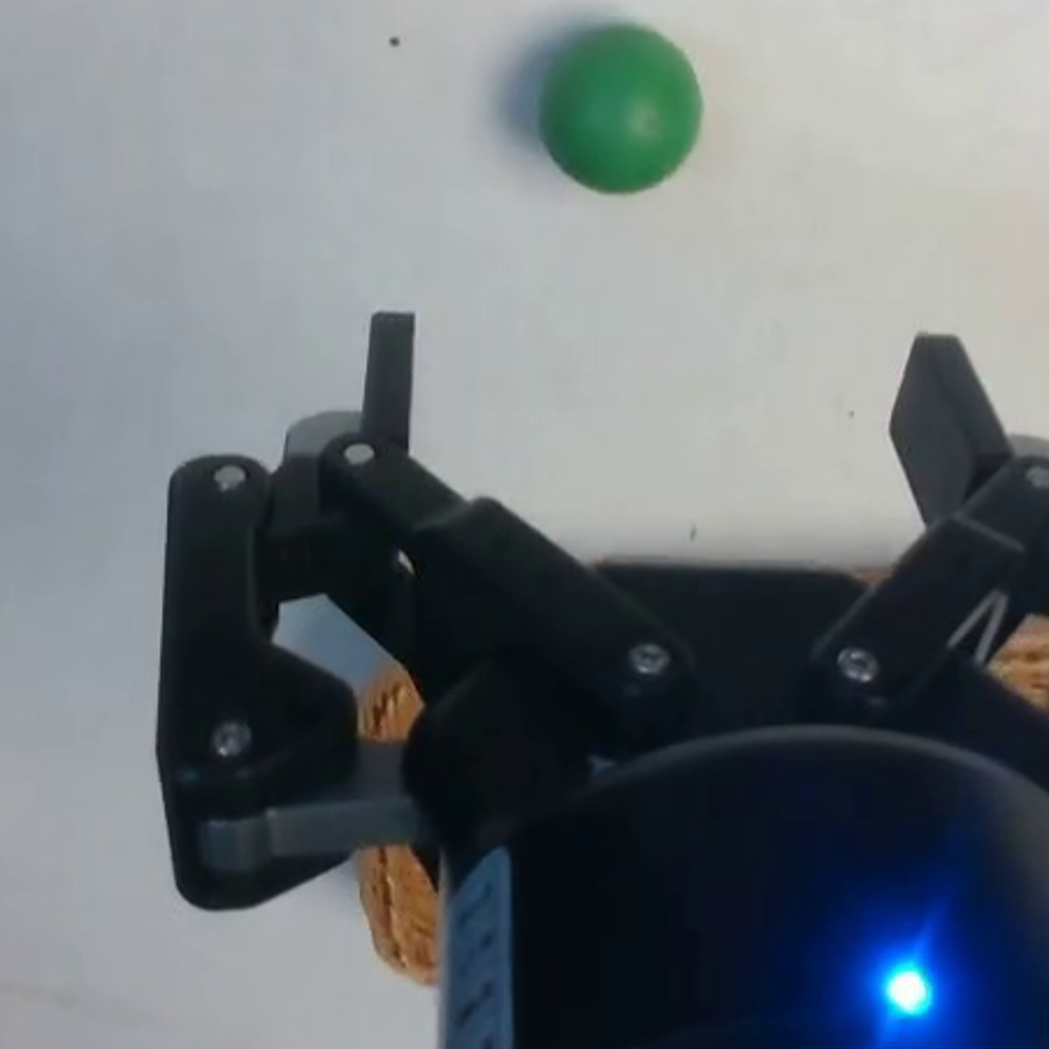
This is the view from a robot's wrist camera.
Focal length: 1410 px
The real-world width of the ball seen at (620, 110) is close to 4.3 cm.
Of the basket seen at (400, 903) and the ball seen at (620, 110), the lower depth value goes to the ball.
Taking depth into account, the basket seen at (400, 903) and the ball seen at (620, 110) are 31.4 cm apart.
